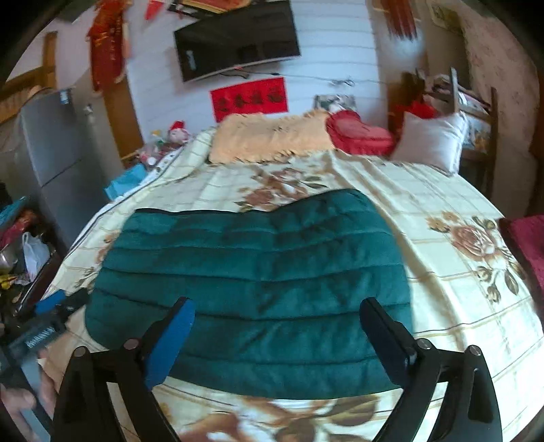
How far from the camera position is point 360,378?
0.467 ft

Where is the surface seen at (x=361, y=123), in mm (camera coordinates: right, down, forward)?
(489, -658, 966)

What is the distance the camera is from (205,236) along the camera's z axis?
27.1cm

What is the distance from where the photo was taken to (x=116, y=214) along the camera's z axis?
24.50 inches

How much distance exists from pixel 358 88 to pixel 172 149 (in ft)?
3.942

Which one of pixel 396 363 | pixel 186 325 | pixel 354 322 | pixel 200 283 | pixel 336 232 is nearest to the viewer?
pixel 396 363

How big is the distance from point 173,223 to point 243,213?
120 millimetres

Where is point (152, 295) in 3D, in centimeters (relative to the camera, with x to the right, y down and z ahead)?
(-14.4, 6.5, 21.2)

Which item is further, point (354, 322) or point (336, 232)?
point (336, 232)

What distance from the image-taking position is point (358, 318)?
0.170 metres

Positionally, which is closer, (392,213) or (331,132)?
(392,213)

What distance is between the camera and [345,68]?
0.883 meters

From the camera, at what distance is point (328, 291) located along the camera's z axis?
0.193 m

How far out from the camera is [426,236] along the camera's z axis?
13.28 inches

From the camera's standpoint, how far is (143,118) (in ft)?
3.798

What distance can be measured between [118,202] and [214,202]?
501 mm

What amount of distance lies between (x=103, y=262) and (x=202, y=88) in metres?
1.308

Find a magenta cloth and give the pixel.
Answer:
[527, 245]
